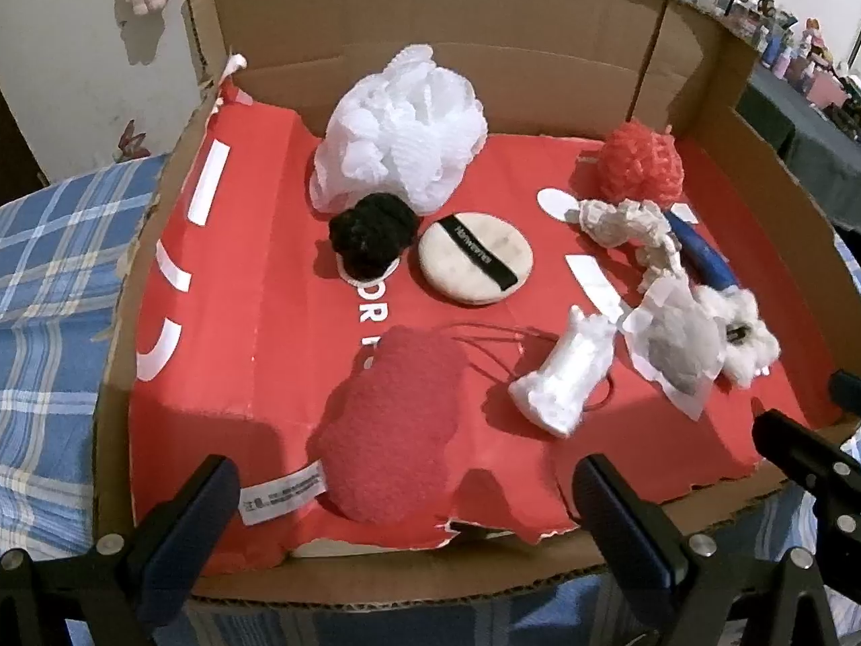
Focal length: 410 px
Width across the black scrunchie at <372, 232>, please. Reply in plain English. Somewhere near 41 mm.
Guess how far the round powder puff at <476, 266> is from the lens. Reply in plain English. About 184 mm.
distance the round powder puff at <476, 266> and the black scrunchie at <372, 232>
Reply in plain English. roughly 49 mm
